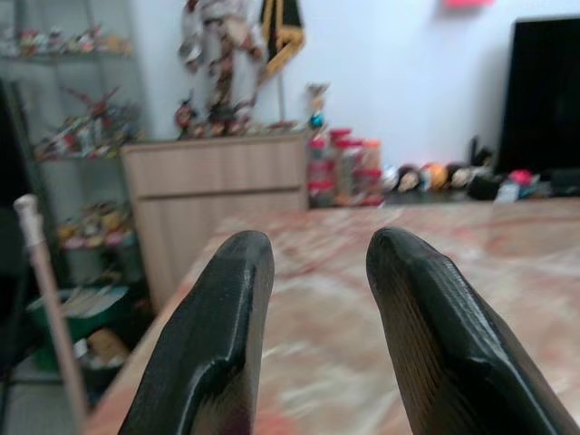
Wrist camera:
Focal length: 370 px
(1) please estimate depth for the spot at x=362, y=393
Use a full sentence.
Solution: The spot at x=362, y=393 appears at a camera distance of 333 mm.
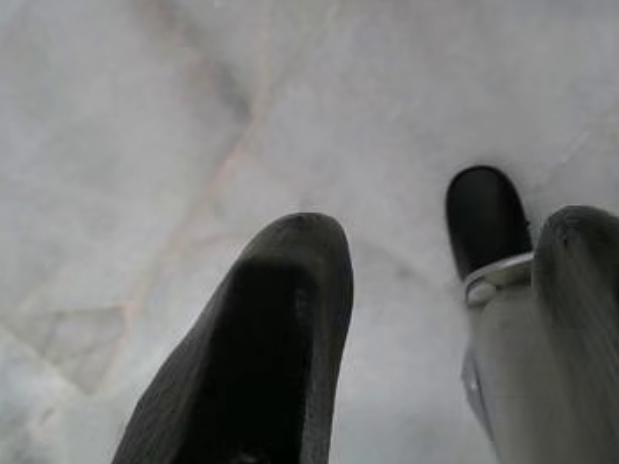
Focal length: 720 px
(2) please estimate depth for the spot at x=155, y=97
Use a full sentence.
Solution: The spot at x=155, y=97 appears at a camera distance of 731 mm.
